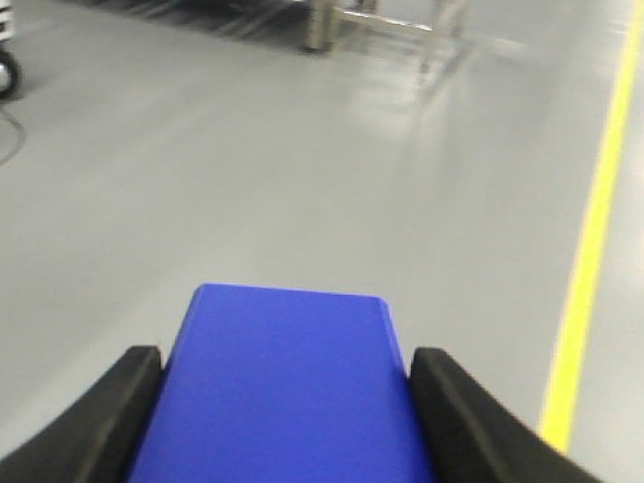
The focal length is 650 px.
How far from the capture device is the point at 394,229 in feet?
6.37

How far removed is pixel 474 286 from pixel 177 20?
7.419 ft

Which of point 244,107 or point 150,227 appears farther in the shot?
point 244,107

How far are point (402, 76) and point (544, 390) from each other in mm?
1768

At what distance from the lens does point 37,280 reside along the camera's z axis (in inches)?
63.98

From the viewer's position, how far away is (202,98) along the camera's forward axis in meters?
2.57

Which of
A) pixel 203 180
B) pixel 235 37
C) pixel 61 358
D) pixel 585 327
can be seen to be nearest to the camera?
pixel 61 358

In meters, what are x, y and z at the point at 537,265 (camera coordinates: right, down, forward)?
(0.601, 0.066, 1.866)

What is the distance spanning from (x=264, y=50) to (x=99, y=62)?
2.435 feet

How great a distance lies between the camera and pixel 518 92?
112.24 inches

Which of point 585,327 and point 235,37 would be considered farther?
point 235,37

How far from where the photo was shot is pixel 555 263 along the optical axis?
1.88 m

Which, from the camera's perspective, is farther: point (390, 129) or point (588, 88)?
point (588, 88)

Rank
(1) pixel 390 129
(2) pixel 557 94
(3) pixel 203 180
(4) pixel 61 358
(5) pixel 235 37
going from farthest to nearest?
1. (5) pixel 235 37
2. (2) pixel 557 94
3. (1) pixel 390 129
4. (3) pixel 203 180
5. (4) pixel 61 358

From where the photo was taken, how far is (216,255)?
1.77 m

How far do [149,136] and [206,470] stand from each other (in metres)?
2.31

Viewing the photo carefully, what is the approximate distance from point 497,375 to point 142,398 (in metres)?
1.49

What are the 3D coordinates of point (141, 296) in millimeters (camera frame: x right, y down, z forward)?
(-451, 139, 1615)

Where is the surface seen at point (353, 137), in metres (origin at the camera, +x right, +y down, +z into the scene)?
(0.115, -0.382, 2.395)

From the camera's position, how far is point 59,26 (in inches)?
121.01

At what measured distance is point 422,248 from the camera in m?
1.88

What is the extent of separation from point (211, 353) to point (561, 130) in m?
2.66

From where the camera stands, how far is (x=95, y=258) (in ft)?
5.63
